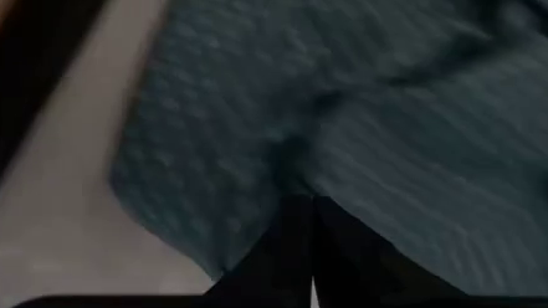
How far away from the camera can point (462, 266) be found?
0.178 m

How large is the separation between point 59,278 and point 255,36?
123 mm

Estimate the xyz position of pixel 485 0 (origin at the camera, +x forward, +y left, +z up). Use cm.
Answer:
(18.7, -10.1, 7.4)

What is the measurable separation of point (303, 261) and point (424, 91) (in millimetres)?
135

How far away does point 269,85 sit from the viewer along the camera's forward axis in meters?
0.168

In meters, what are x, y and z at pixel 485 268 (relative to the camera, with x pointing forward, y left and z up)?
(0.180, -0.096, -0.052)

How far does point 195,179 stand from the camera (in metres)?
0.162

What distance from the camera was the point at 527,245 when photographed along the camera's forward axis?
0.611 feet

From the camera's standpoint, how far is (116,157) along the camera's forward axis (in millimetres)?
160

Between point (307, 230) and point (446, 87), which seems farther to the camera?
point (446, 87)

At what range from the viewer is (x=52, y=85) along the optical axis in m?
0.155

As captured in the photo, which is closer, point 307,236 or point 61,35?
point 307,236

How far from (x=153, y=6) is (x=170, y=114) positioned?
0.045 meters

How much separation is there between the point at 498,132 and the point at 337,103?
0.259ft

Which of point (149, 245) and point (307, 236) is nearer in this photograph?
point (307, 236)

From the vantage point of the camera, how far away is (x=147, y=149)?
16.1 cm

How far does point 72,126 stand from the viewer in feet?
0.515

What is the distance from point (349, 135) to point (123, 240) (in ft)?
0.333

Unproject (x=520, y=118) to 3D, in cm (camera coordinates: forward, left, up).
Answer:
(18.6, -11.7, 1.7)

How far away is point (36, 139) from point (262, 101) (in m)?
0.089

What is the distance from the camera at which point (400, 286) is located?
0.198 feet
